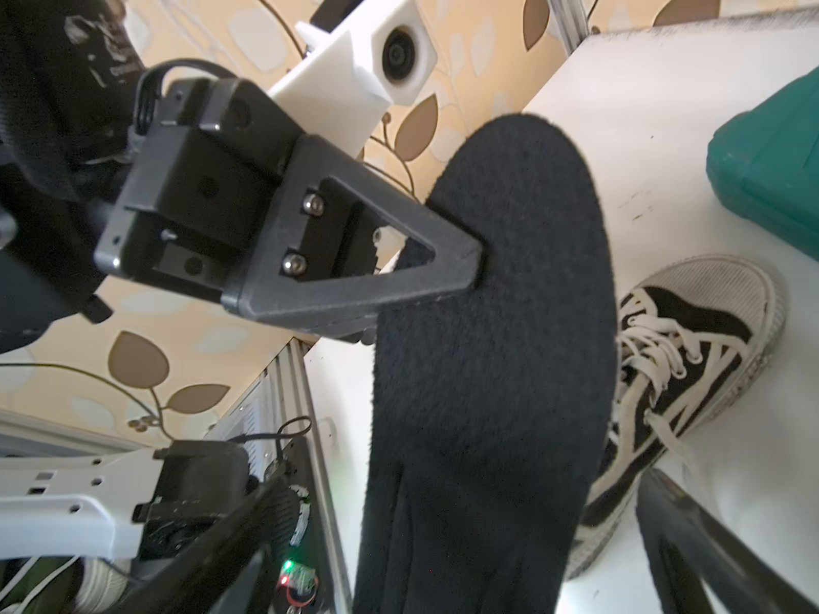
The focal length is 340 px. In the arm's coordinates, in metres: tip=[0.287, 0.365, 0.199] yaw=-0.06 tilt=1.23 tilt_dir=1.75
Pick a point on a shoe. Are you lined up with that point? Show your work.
Shoe: pixel (703, 314)
Where the gripper would land if lowered vertically: (625, 562)
Gap right in the picture ≈ 0.093 m
Gap up in the picture ≈ 0.120 m
Picture right, in the arm's axes = (cos(yaw), sin(yaw)) = (cos(-0.06), sin(-0.06)) = (0.998, -0.060)
Picture up, in the arm's axes = (-sin(yaw), cos(yaw)) = (0.060, 0.998)
Move = gap right × picture right + gap up × picture up = 0.093 × (0.998, -0.060) + 0.120 × (0.060, 0.998) = (0.100, 0.114) m
Goal = tip + move = (0.287, 0.365) + (0.100, 0.114) = (0.387, 0.479) m
Length of the move = √(0.100² + 0.114²) = 0.152 m
Lined up (within 0.02 m)? 0.152 ≥ 0.02, so no
